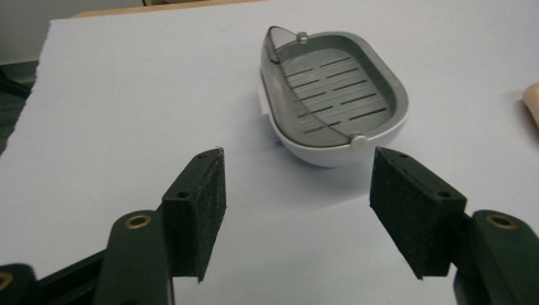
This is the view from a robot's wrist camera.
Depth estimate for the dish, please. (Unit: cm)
19.7
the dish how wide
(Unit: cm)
10.0
